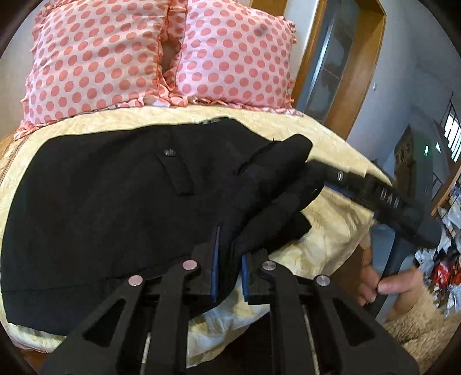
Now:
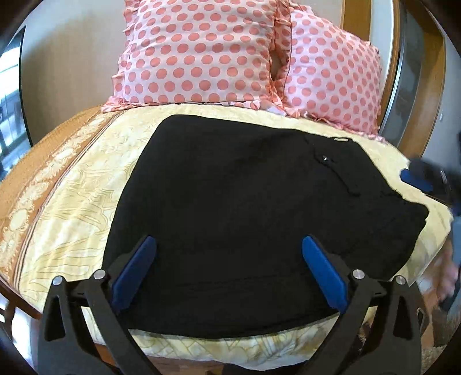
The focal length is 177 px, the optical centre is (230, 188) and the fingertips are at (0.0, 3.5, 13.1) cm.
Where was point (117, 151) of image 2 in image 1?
[15, 184]
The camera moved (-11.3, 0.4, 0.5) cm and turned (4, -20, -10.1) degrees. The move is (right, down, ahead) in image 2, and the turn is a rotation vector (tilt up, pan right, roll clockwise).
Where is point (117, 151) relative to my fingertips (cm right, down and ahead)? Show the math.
In image 1: (15, 184)
Lens distortion: too large to triangulate
Depth ≈ 21.4 cm
Right of the camera ≈ -16.3 cm
Down from the camera ≈ -5.3 cm
Offset = (right, down, depth) - fingertips = (-16.3, -5.3, 21.4) - (0.0, 3.5, 13.1) = (-16.3, -8.8, 8.3) cm
Would the fingertips close on that exact spot? no
